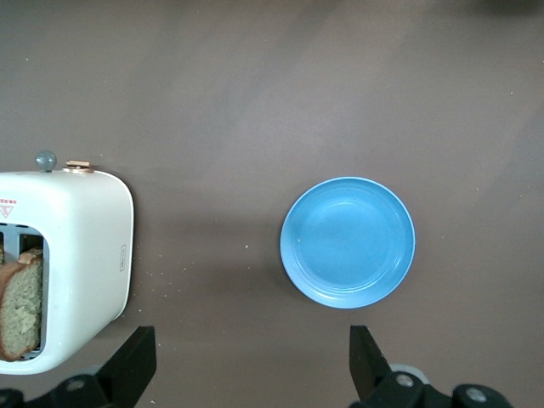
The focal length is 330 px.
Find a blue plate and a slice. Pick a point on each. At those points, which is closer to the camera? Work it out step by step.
Blue plate: pixel (348, 240), depth ≈ 50.4 cm
Slice: pixel (21, 275), depth ≈ 32.9 cm
Compare the depths: 32.9 < 50.4
Closer to the camera: slice
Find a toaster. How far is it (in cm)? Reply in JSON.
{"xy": [72, 212], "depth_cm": 34.9}
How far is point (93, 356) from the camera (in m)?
0.529
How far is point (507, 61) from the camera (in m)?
0.481
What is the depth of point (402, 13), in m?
0.472
